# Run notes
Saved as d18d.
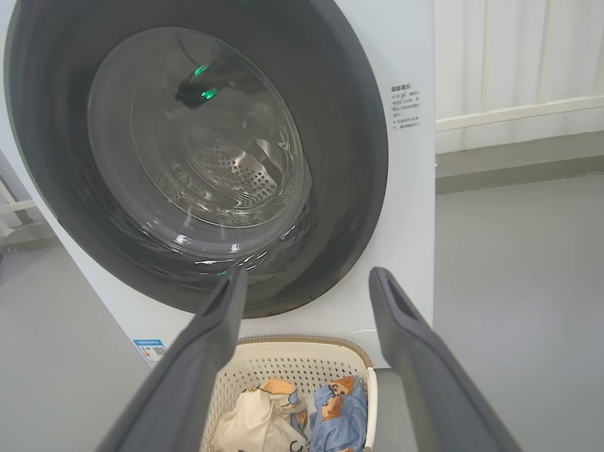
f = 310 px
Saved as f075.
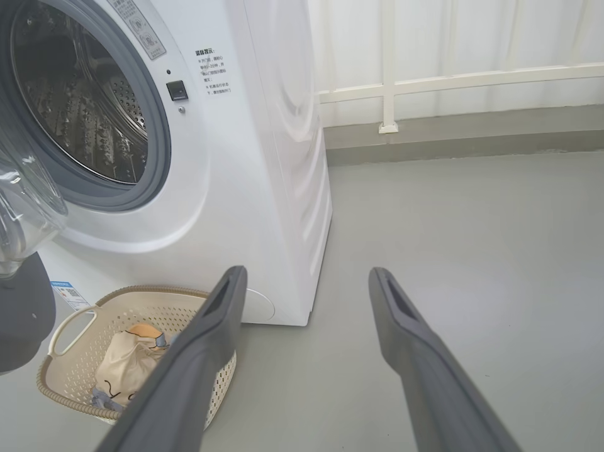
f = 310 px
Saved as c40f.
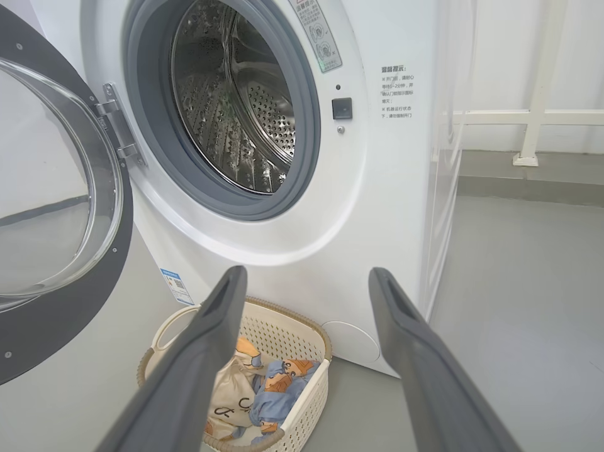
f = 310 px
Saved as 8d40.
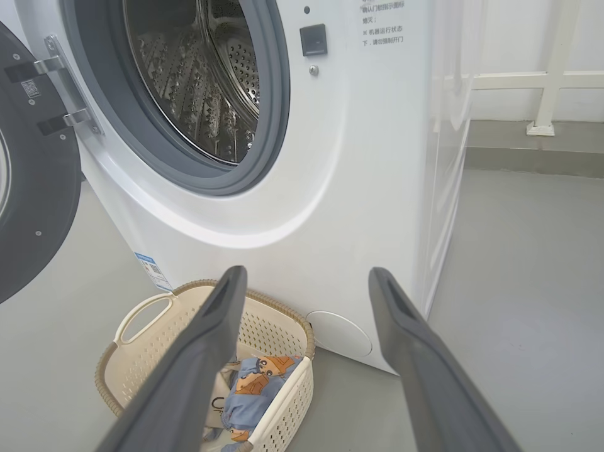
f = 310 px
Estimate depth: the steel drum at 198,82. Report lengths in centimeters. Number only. 65.9
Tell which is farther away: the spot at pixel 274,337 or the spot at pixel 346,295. spot at pixel 274,337
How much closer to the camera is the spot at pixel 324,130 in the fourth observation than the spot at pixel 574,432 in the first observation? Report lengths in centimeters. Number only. 12.0
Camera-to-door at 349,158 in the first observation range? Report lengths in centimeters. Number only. 34.1
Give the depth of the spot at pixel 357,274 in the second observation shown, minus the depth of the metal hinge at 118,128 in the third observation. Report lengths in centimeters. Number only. 19.2
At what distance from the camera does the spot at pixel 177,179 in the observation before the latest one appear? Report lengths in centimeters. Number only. 55.2
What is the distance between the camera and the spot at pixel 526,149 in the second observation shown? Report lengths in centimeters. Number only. 106.2
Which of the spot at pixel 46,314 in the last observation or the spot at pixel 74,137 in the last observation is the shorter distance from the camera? spot at pixel 74,137 in the last observation
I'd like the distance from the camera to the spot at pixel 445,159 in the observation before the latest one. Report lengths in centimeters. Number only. 41.5
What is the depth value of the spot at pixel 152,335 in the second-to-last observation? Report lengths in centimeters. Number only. 72.4
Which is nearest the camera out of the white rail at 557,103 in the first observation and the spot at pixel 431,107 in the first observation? spot at pixel 431,107 in the first observation
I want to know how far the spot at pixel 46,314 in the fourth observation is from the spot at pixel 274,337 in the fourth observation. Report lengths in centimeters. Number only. 65.1
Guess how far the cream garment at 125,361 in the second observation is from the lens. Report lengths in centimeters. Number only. 48.6
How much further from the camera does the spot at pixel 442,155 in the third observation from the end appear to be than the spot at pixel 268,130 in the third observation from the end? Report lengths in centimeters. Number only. 72.1
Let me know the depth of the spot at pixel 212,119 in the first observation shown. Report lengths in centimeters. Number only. 41.7
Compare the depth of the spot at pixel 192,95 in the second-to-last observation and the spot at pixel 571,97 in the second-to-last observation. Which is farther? spot at pixel 571,97 in the second-to-last observation
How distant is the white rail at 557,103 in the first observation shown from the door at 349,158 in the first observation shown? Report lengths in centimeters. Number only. 124.1
